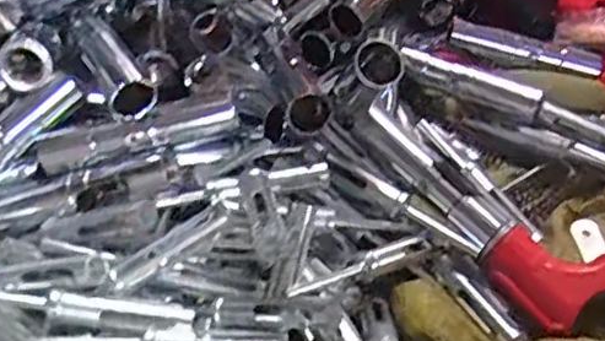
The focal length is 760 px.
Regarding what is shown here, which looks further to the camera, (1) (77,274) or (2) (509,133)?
(2) (509,133)

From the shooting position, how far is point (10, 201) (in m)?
0.488

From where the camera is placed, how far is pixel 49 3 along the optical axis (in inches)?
19.06

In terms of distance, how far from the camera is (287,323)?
41.8 centimetres

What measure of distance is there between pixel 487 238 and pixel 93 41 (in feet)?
0.895

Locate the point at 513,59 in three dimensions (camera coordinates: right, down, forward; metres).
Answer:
(0.162, -0.085, 0.570)

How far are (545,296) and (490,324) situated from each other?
37mm

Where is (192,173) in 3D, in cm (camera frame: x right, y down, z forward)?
(-7.0, 0.2, 49.1)

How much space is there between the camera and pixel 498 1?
58.5 centimetres

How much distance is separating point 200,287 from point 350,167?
125 mm

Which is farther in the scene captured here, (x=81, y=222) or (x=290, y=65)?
(x=290, y=65)

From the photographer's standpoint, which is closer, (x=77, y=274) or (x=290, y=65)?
(x=77, y=274)

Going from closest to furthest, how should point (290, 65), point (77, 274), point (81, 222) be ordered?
point (77, 274) < point (81, 222) < point (290, 65)

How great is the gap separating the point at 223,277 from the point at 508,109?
0.806ft

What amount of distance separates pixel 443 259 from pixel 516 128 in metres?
0.124

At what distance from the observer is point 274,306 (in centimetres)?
42.1

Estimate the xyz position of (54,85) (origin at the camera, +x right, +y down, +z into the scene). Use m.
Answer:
(-0.147, -0.051, 0.469)

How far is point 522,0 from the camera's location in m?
0.578

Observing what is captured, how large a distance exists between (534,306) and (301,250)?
0.473 ft

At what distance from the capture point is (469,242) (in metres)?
0.469

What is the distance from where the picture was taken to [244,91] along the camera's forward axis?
1.782ft

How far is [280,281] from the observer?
0.436 meters

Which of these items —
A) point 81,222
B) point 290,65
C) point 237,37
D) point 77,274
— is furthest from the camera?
point 237,37
